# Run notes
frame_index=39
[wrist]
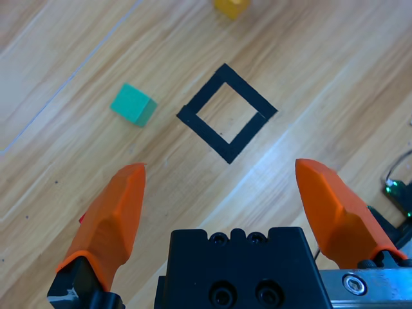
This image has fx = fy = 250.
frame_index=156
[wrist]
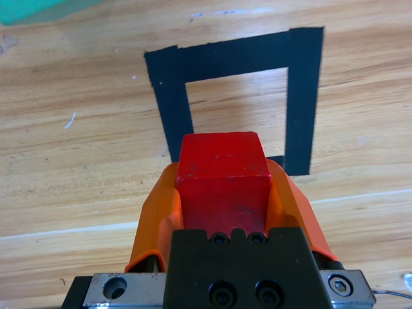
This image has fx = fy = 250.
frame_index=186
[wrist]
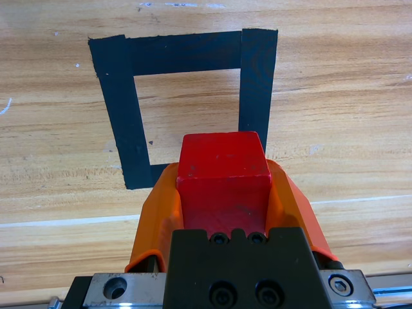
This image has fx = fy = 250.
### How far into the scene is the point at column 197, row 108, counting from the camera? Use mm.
159 mm.

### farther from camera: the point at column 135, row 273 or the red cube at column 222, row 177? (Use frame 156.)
The red cube at column 222, row 177.

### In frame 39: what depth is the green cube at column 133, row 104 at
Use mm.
323 mm.

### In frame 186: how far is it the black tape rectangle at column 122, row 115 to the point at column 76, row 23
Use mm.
54 mm.

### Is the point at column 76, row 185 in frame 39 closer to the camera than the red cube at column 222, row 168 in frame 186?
No.

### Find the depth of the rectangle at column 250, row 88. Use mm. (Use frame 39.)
358 mm.

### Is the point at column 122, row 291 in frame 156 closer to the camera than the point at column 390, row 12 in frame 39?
Yes.

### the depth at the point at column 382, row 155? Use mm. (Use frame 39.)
349 mm.

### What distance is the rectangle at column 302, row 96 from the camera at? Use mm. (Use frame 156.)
161 mm.

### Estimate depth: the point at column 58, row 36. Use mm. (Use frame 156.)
140 mm.

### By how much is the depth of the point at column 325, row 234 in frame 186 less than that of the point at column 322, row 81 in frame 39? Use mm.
125 mm.

